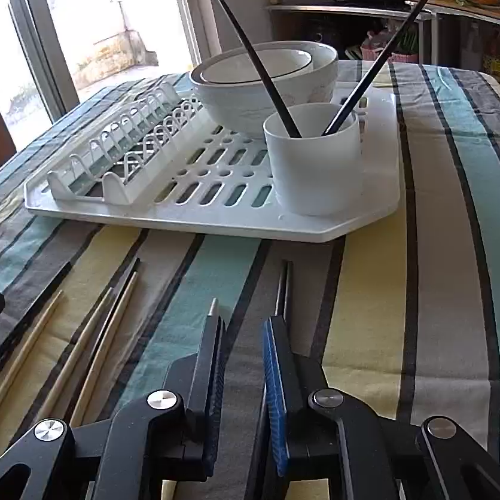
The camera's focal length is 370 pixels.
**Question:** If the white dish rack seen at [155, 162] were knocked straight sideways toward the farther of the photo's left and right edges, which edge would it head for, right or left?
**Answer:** right

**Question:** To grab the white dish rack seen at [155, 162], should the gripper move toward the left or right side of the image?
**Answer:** left

